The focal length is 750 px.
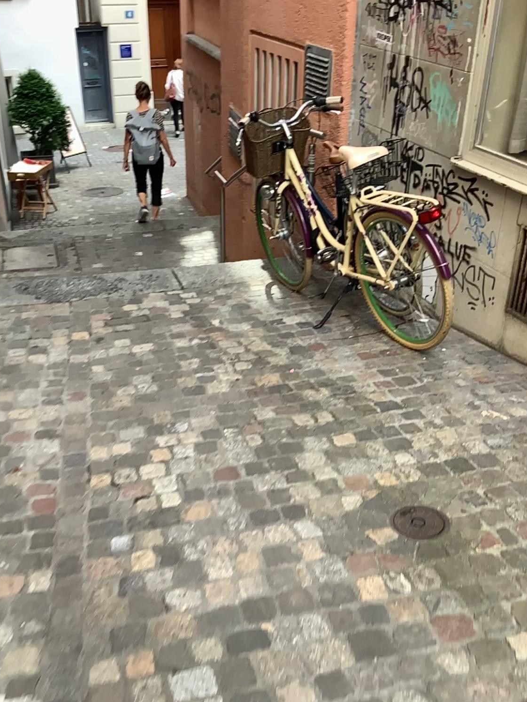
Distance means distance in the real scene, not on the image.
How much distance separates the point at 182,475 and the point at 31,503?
521 millimetres

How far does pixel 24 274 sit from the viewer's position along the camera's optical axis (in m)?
4.88

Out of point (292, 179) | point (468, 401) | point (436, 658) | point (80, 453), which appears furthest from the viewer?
point (292, 179)

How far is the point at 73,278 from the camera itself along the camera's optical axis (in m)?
4.81

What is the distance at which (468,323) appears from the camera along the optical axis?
375 centimetres

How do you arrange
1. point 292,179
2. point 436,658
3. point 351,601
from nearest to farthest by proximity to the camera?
1. point 436,658
2. point 351,601
3. point 292,179

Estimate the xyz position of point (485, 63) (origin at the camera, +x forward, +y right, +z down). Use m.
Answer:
(3.56, 1.06, -1.37)

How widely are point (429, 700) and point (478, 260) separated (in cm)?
234

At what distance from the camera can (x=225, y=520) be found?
7.97 ft

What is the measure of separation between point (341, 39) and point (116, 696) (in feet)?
12.3

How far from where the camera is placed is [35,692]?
1809 millimetres

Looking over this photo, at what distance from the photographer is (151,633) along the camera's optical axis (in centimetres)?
198

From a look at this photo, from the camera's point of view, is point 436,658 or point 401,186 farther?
point 401,186

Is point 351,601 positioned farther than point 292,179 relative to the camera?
No

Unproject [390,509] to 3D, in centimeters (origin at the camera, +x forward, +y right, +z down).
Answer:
(244, 42, 52)

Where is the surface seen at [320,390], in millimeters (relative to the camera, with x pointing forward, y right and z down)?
(3275, 249, 174)

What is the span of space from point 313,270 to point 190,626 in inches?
111

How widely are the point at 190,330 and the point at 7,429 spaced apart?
1.24 m

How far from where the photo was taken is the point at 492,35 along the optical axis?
11.5ft

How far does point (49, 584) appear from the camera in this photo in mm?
2163

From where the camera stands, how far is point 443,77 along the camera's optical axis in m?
3.61

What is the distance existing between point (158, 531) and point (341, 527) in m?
0.58
